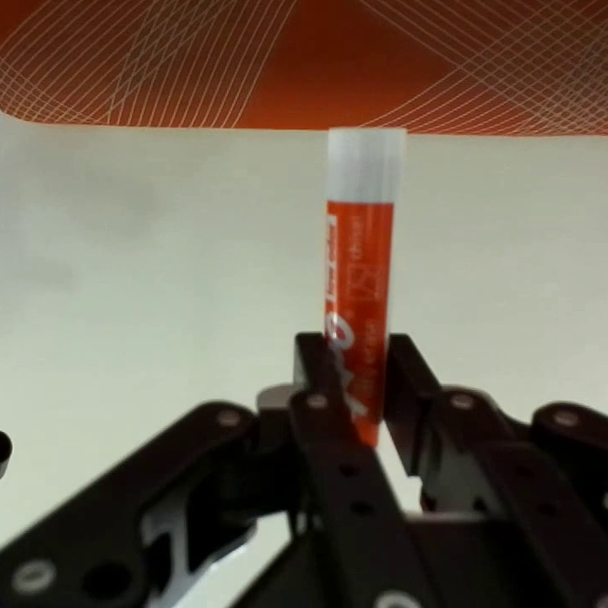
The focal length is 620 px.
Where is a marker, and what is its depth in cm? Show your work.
Position in the image: (360, 279)
Edge pixels: (327, 283), (388, 288)
Size in the image = √((388 − 327)² + (288 − 283)²) = 61 px
Real size ≈ 1.5 cm
Depth = focal length × real size / size in the image = 620 × 1.5 / 61 = 15.2 cm
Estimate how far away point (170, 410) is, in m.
1.116
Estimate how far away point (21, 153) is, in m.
1.029
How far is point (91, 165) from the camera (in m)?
1.041
